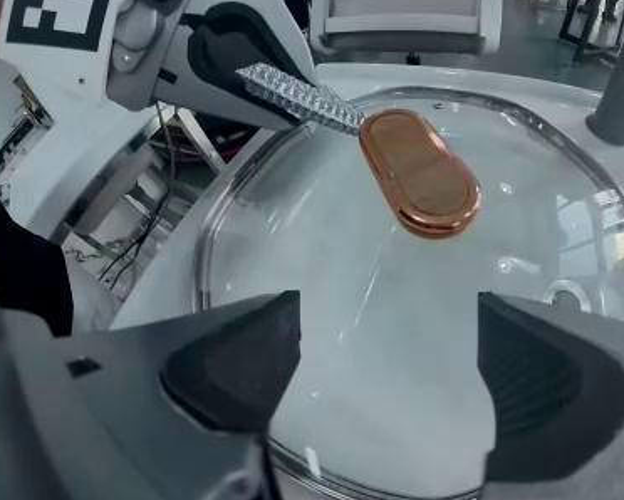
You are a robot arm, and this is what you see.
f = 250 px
What is the depth value of pixel (x=623, y=168)? In cm, please. Digits only.
=> 10.0
Is pixel (x=309, y=153) less than 10 centimeters away from where the picture was taken? Return a boolean.
=> false
Which sits closer to the camera, pixel (x=275, y=314) or pixel (x=467, y=5), in this frame?
=> pixel (x=275, y=314)
Compute the norm of the vector from pixel (x=525, y=41) to pixel (x=309, y=153). In cm, please. Digits only.
=> 193.0
What's the depth of pixel (x=576, y=138) in this frame? In cm, please. Digits only.
=> 12.6
Camera-to-pixel (x=183, y=126) range? In cm, please. Digits only.
=> 56.2
